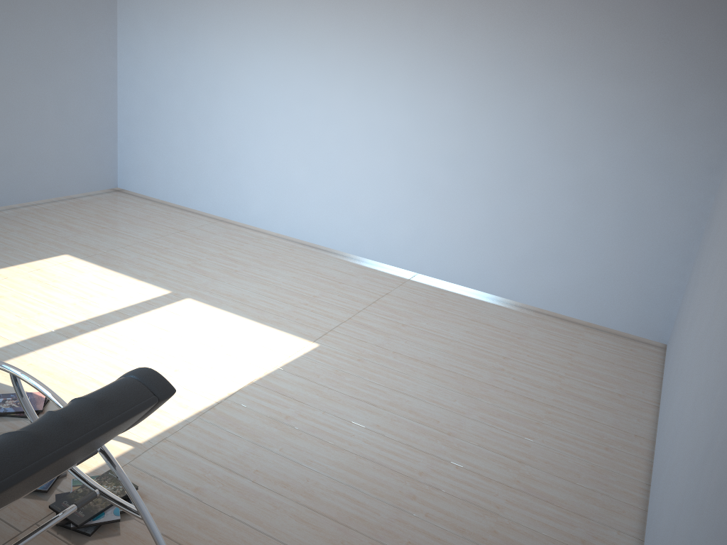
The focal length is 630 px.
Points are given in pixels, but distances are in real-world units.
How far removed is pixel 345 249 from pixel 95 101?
11.0ft

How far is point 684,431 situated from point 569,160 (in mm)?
3033

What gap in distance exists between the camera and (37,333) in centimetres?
415

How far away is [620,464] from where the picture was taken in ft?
11.8

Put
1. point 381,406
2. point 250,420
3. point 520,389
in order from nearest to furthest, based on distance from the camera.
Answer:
point 250,420
point 381,406
point 520,389

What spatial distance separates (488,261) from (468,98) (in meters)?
1.46

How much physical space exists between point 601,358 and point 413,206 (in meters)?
2.18

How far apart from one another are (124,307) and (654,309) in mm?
4233

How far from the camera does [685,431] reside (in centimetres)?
269

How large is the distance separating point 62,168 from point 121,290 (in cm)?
276

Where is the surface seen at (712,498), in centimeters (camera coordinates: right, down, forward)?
(98, 63, 176)

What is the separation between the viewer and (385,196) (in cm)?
610

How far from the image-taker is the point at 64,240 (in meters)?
5.85

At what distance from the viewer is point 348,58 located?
592cm

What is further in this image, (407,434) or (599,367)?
(599,367)

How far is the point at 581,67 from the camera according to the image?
5.04 metres

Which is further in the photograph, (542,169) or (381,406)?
(542,169)

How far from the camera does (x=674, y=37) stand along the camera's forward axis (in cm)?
470

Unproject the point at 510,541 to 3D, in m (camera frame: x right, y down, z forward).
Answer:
(0.68, 1.24, 2.90)

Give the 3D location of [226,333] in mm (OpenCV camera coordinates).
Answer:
(-982, 439, 4498)

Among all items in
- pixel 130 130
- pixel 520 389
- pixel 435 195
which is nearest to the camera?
pixel 520 389

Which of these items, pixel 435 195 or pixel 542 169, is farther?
pixel 435 195

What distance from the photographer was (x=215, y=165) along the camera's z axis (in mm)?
6955
